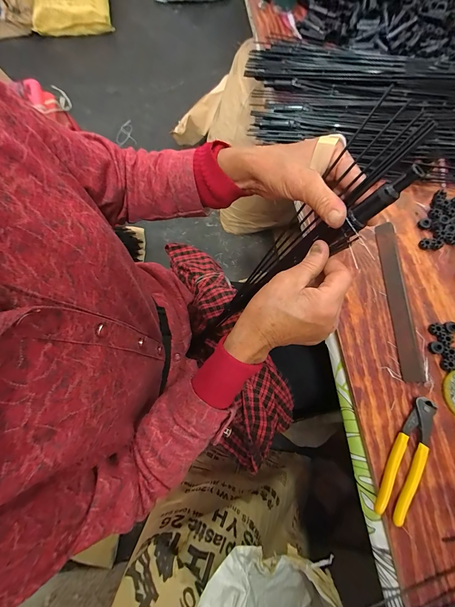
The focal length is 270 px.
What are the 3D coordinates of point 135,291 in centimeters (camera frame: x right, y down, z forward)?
(-10.4, -1.3, 30.4)

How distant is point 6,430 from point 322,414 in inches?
42.79

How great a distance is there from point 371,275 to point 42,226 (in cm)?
46.5

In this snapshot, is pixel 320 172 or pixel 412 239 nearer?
pixel 320 172

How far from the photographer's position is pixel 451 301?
0.45 metres

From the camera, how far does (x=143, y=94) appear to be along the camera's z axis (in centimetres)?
180.7

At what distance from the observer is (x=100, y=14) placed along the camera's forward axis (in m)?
1.94

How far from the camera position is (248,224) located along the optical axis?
1.30 meters

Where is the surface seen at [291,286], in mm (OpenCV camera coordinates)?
(62, -17, 262)

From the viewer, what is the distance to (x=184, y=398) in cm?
28.3

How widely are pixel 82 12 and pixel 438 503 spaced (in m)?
3.09

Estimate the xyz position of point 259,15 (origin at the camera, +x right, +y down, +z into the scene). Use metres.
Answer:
(0.081, -0.732, 0.684)

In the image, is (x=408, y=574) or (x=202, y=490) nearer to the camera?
(x=408, y=574)

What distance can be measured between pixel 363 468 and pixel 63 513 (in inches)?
15.17

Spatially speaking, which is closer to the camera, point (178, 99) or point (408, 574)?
point (408, 574)

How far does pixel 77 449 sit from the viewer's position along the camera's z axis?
19.2 centimetres

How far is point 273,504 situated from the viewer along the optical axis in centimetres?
70.8

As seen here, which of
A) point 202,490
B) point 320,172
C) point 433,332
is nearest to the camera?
point 320,172

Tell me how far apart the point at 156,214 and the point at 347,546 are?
1.11m

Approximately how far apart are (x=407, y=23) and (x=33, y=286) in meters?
0.93

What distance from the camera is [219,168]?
1.011ft

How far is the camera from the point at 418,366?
0.41 m

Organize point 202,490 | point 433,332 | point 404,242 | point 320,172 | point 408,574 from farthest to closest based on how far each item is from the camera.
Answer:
point 202,490 → point 404,242 → point 433,332 → point 408,574 → point 320,172
